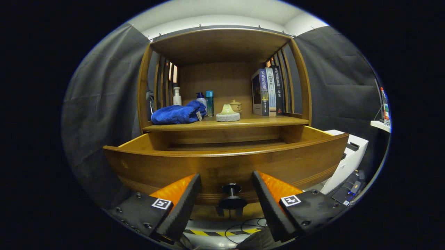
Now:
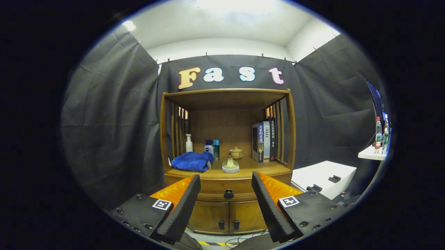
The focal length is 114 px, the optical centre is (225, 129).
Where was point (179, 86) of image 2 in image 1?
hidden
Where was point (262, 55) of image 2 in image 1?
[259, 26]
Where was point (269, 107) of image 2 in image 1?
[270, 60]
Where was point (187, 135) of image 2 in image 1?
[175, 88]
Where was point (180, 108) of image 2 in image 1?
[168, 61]
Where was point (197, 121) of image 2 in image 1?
[187, 76]
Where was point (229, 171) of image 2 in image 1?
[227, 118]
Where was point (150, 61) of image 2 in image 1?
[141, 38]
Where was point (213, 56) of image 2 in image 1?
[207, 26]
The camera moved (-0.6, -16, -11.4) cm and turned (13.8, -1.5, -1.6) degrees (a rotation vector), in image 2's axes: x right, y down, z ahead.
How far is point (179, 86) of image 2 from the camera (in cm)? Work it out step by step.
Same point in image 1: hidden, so can't triangulate
Depth by eye ≈ 132.4 cm
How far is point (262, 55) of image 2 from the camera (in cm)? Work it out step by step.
Same point in image 1: (259, 26)
Lens distortion: too large to triangulate
Depth by eye ≈ 142.3 cm
